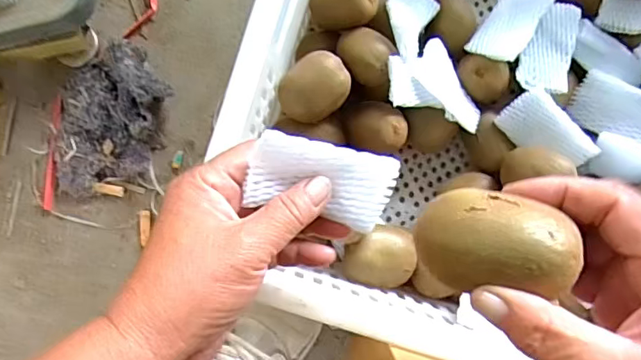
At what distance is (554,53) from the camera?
17.63 inches

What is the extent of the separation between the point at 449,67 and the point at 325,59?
116mm

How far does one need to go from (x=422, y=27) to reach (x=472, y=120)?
93mm

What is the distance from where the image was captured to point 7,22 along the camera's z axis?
1.404 feet

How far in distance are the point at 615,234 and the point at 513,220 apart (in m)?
0.042

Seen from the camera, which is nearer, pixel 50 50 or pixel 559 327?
pixel 559 327

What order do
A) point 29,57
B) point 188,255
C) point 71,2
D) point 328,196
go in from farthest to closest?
point 29,57 → point 71,2 → point 328,196 → point 188,255

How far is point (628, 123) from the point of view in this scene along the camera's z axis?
0.451m

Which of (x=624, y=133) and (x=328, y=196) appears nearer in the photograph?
(x=328, y=196)

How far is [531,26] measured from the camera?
0.450 meters

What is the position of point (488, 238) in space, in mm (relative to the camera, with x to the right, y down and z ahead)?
(68, 24, 209)

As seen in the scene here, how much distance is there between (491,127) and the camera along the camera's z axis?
0.464 metres

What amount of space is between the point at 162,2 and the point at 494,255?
1.415 ft

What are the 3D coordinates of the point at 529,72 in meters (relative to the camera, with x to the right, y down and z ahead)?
(0.182, -0.094, 0.449)

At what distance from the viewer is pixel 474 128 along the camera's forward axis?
45.6 cm

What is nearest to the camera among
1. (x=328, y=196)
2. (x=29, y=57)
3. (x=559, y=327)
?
(x=559, y=327)

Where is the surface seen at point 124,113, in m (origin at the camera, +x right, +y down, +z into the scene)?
(-0.186, -0.063, 0.490)

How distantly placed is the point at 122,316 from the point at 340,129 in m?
0.276

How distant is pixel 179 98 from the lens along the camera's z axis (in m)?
0.520

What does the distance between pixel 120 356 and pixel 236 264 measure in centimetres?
6.5

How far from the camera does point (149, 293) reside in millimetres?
241

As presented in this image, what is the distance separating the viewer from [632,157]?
1.453 ft
